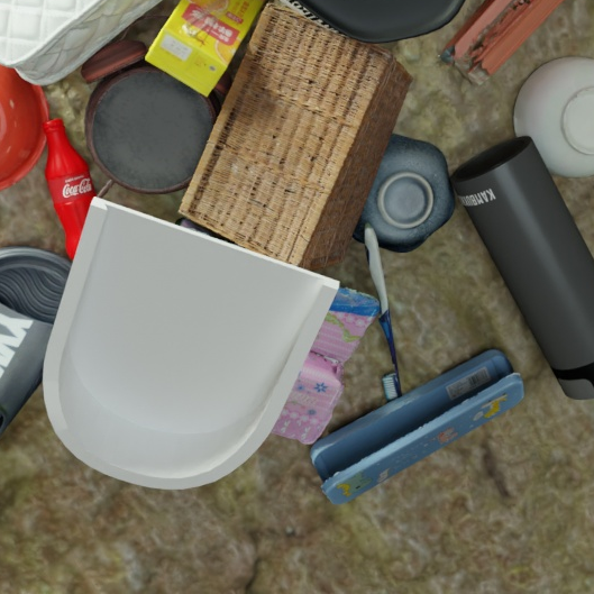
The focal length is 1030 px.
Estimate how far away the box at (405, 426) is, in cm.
94.8
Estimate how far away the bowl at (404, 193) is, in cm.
91.9
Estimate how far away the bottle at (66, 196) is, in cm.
86.9
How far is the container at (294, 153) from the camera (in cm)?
84.9
